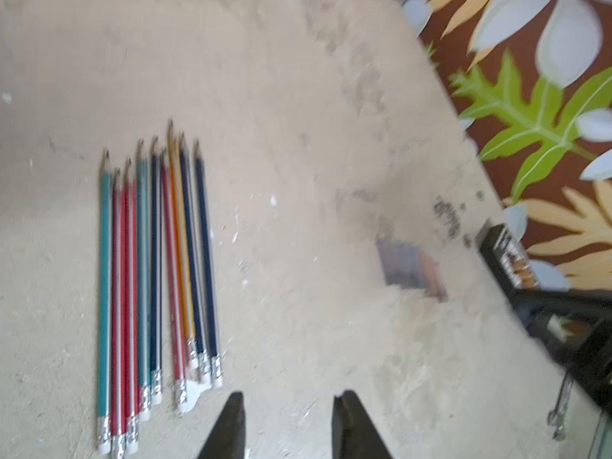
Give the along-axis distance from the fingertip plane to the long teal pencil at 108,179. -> 18.3cm
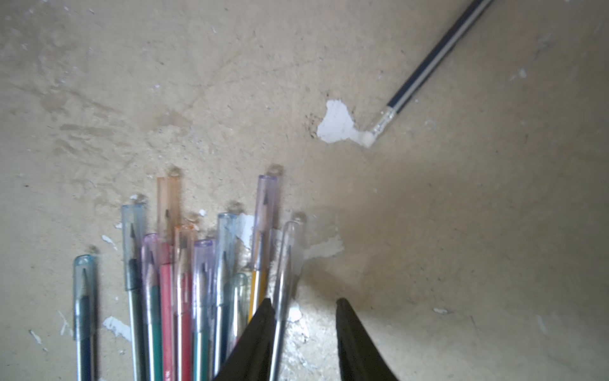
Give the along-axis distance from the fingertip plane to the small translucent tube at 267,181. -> 3.8cm
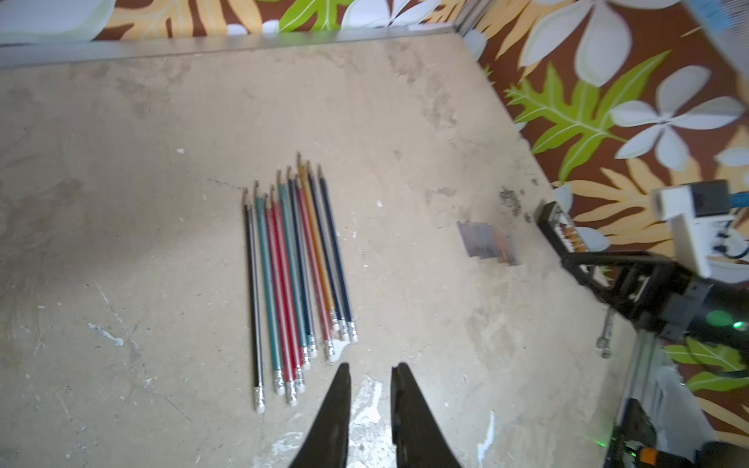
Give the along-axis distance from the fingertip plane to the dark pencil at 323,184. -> 23.0cm
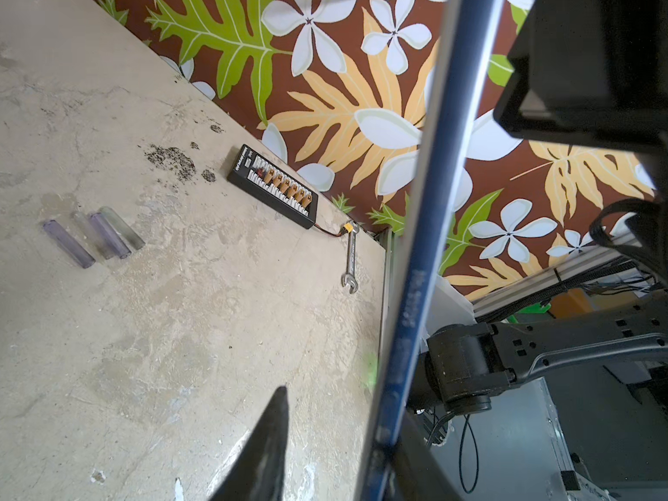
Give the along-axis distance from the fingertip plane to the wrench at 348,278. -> 32.9cm
